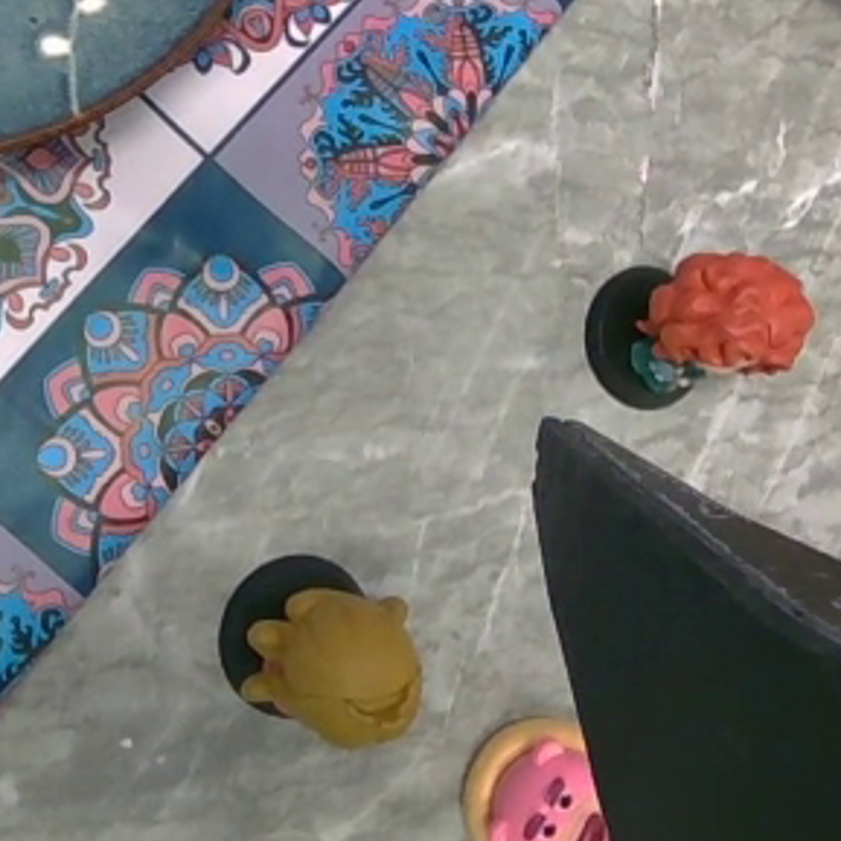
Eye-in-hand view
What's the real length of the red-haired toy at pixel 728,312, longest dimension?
About 68 millimeters.

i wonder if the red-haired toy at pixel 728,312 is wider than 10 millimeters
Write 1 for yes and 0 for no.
1

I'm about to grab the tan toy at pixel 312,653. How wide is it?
About 38 millimeters.

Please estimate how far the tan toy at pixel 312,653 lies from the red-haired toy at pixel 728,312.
About 152 millimeters.

